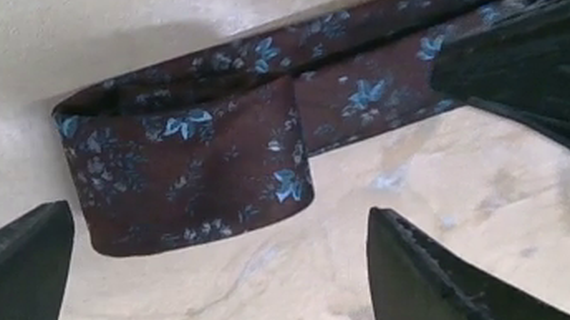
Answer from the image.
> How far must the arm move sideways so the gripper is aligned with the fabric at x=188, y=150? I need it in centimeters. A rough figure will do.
Something like 1 cm left.
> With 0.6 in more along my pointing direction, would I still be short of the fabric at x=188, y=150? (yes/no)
Yes
